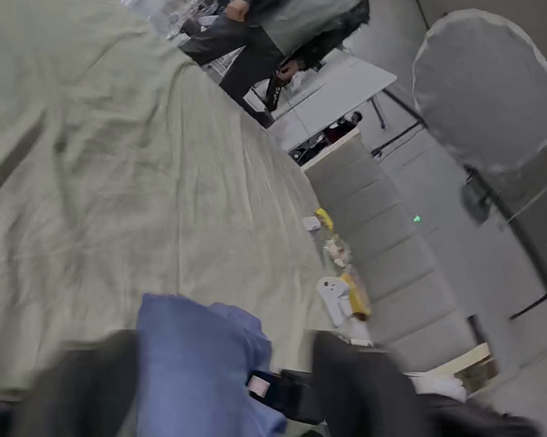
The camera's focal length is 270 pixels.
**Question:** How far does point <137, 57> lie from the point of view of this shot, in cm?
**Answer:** approx. 49.0 centimeters

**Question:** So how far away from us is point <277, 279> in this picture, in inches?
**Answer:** approx. 20.1 inches

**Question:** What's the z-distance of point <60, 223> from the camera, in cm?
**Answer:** approx. 18.0 centimeters

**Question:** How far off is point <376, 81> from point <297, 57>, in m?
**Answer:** approx. 2.080 meters

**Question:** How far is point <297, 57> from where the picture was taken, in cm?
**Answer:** approx. 117.8 centimeters

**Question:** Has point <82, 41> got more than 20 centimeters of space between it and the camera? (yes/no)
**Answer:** yes

